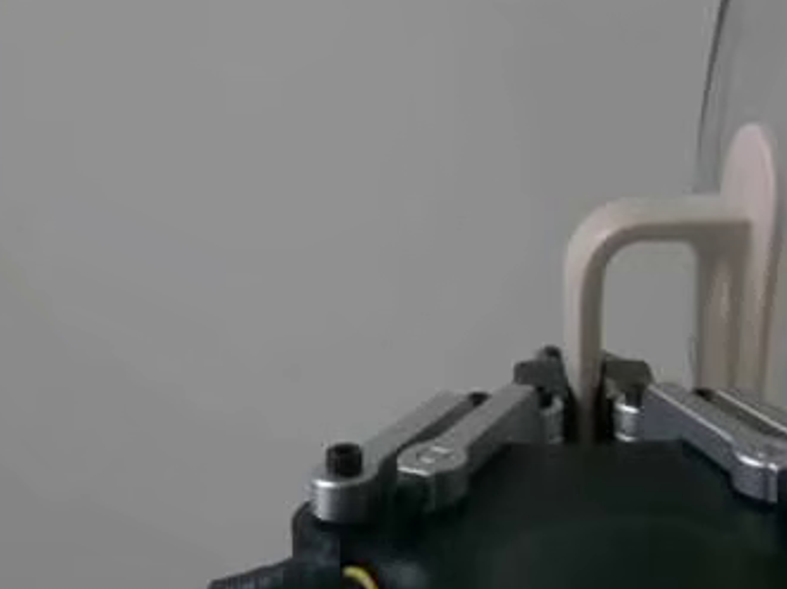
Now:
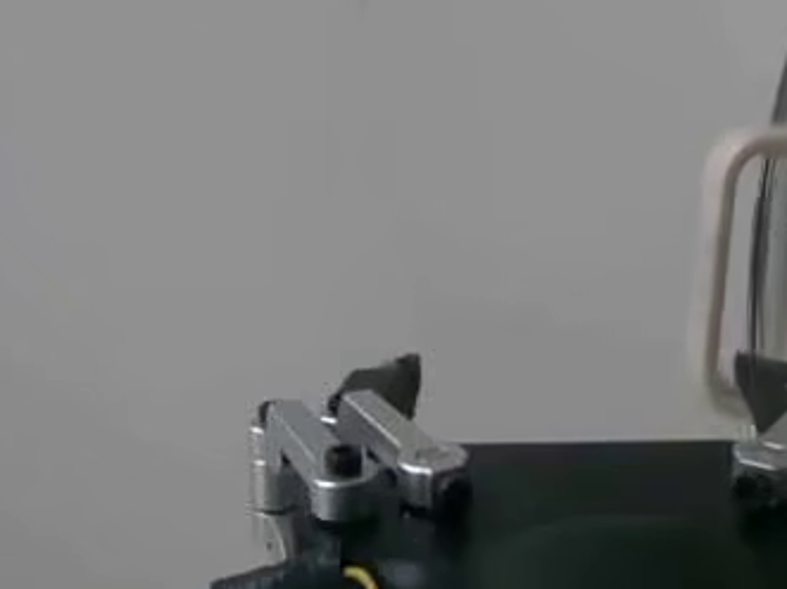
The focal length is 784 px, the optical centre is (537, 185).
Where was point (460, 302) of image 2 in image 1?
out of view
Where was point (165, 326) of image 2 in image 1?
[275, 52]
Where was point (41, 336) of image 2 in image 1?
[161, 74]
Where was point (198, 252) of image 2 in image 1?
out of view
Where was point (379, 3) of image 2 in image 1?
out of view
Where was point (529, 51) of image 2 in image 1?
out of view
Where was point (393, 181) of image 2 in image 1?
out of view
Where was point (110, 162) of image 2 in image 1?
out of view
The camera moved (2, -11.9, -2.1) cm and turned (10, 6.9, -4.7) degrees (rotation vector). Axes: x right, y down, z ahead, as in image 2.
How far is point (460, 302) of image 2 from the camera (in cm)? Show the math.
In image 1: out of view, so can't triangulate
Depth ~ 56.0 cm
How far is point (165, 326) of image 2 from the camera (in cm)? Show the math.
In image 1: (275, 52)
Lens distortion: small
Without the rotation = (275, 52) rotated by (-10, -6.9, 4.7) degrees = (177, 162)
Shift in y = 162 - 326 = -164 px
Pixels from centre = 162 - 185 = -23 px
Depth = (focal length * move down - pixels from centre * move ahead) / shift = (784 * (-11.9) - (-23) * (-2.1)) / (-164) = (-9329.6 - 48.3) / (-164) = -9377.9 / (-164) = 57.2 cm
